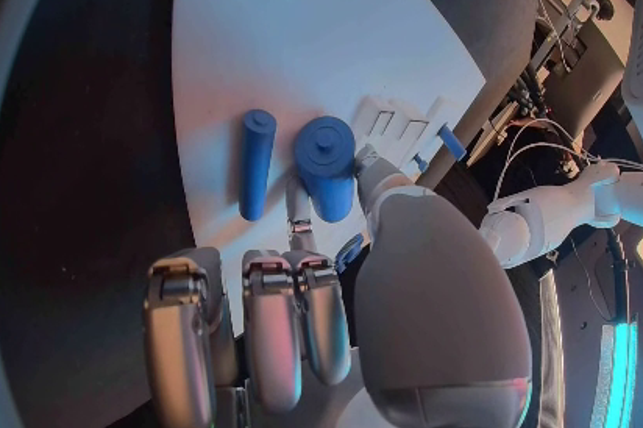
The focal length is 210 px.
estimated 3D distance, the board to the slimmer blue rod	2 in
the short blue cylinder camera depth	5 in
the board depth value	3 in
